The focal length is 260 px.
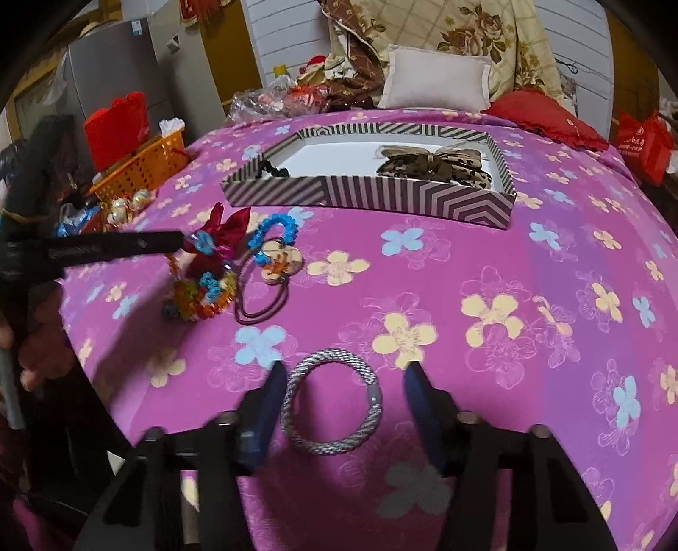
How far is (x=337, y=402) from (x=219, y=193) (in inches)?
14.75

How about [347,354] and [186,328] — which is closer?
[347,354]

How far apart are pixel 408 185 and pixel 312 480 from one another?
0.745 feet

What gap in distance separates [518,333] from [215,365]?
20.2cm

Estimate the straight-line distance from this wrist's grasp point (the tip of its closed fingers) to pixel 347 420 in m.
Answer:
0.03

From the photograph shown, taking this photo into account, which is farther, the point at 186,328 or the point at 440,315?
the point at 186,328

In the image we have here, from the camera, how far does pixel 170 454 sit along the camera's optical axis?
61 millimetres

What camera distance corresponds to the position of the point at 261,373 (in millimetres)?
152

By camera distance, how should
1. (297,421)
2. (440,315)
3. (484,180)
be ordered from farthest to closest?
1. (484,180)
2. (440,315)
3. (297,421)

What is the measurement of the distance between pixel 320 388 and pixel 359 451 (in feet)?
0.14

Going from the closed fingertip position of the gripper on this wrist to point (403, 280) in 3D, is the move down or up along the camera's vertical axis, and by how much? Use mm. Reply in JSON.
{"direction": "up", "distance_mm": 51}

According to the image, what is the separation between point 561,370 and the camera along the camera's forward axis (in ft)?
0.38

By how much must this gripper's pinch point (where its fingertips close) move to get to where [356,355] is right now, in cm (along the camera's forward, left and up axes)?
(1.7, -0.8, 0.6)

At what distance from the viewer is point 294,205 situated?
0.28 metres

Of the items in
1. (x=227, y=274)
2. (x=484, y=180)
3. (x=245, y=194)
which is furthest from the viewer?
(x=245, y=194)

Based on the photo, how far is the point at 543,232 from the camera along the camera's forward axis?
194 millimetres

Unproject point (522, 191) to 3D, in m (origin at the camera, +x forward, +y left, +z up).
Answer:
(0.245, -0.224, 0.136)

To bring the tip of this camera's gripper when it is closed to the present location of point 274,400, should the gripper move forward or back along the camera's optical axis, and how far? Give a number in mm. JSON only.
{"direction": "back", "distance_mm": 34}

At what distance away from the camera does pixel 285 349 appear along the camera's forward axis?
6.35 inches

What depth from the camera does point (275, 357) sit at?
15.9cm

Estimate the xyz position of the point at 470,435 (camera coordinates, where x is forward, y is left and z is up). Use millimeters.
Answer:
(66, -40, -41)

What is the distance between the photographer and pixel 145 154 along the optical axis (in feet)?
1.48

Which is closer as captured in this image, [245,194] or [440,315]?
[440,315]

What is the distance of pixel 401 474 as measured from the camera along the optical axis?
104mm

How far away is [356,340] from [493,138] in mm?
520

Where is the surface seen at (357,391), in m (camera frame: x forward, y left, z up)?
(0.136, -0.009, -0.049)

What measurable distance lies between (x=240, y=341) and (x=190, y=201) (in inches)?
13.46
